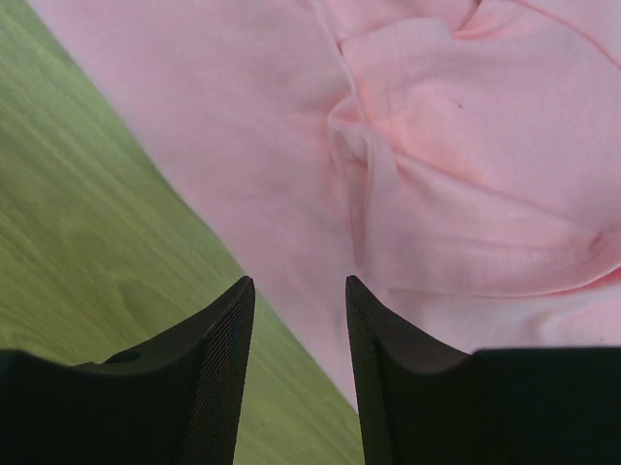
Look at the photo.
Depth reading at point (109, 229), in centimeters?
18.8
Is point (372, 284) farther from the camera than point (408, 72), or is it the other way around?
point (372, 284)
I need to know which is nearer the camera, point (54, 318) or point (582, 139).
point (582, 139)
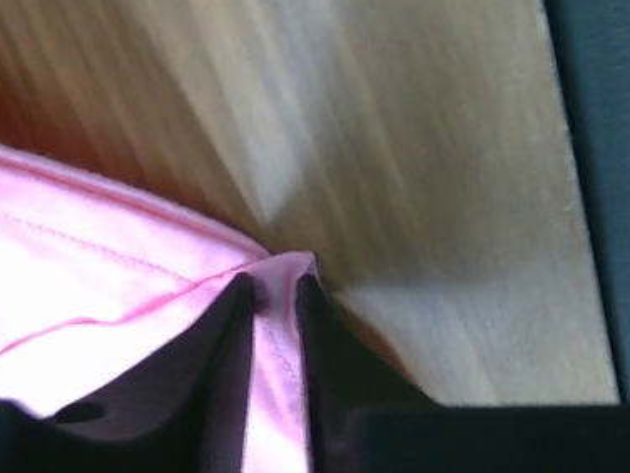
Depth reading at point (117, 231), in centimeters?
15.2
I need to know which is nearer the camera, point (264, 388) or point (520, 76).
point (520, 76)
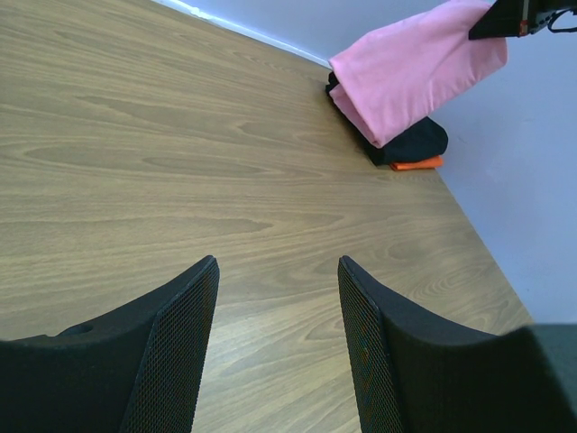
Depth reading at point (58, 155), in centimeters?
29.8
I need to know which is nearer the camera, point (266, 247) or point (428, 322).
point (428, 322)
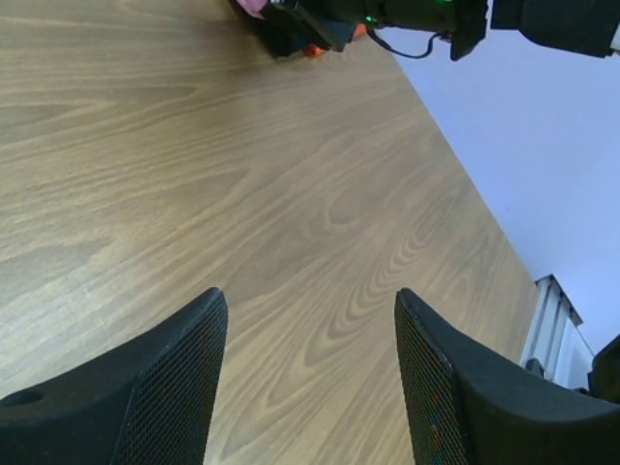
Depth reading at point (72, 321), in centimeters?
25.3
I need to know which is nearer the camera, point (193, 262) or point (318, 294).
point (193, 262)
